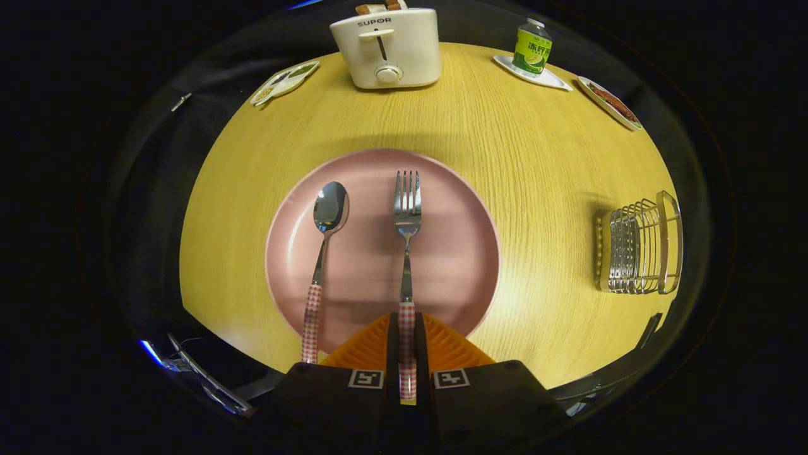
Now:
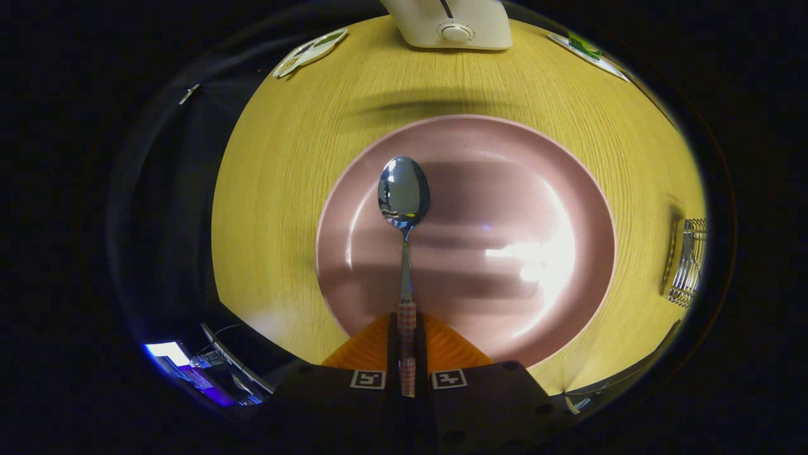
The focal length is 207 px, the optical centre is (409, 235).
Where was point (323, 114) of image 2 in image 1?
[281, 147]
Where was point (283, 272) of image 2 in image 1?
[239, 277]
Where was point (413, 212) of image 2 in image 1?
[330, 220]
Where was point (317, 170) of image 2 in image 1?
[271, 193]
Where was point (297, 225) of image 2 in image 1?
[252, 236]
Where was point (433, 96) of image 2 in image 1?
[361, 134]
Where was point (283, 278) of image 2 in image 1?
[238, 283]
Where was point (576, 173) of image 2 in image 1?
[458, 181]
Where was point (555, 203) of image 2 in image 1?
[445, 208]
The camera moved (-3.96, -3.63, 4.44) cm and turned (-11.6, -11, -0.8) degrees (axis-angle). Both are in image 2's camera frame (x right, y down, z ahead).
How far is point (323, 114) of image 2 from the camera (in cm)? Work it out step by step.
Same point in image 1: (281, 147)
Lens distortion: too large to triangulate
Estimated depth: about 19.5 cm
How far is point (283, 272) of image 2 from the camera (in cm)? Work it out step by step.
Same point in image 1: (239, 277)
Lens distortion: too large to triangulate
Estimated depth: about 22.0 cm
